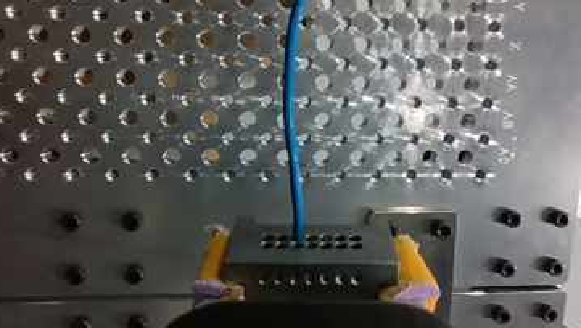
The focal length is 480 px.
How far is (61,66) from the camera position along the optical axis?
0.803 ft

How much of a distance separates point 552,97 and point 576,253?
0.11 meters

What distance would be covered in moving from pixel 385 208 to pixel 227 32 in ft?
0.41

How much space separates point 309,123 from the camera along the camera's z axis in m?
0.26

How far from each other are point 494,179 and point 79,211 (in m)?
0.23

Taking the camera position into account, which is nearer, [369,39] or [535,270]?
[369,39]

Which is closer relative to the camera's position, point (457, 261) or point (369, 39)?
point (369, 39)

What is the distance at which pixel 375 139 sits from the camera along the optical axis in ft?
0.87

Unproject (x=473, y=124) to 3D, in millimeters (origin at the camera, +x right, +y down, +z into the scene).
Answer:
(101, -22, 265)

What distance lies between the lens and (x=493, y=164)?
0.27 metres

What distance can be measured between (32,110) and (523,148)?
0.854ft

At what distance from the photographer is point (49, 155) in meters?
0.26

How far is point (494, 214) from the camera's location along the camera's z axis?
27.5 cm

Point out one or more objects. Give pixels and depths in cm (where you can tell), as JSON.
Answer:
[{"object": "blue cable", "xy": [290, 113]}, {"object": "black connector", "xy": [309, 253]}, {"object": "perforated table", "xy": [84, 92], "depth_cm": 24.8}]

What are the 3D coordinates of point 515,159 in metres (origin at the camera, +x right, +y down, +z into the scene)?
(0.127, -0.002, 0.269)

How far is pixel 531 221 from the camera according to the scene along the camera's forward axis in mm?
277

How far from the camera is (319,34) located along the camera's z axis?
25.0 cm
